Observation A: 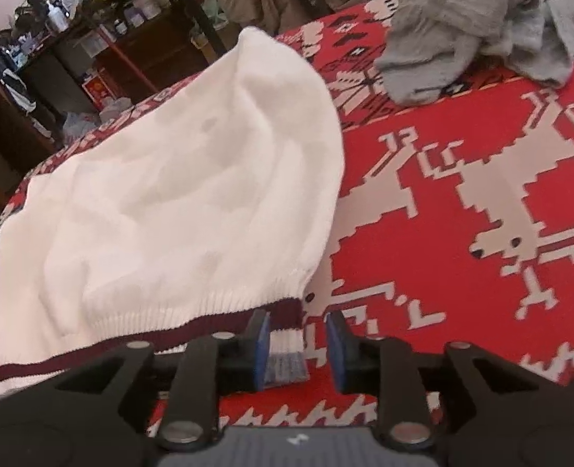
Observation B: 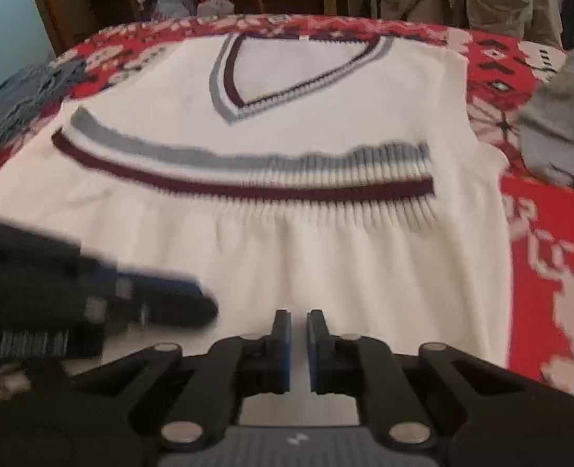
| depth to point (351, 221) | 8 in |
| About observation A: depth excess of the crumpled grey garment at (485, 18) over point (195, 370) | 6 in |
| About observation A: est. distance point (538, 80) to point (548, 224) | 6 in |
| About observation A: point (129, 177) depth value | 15 in |
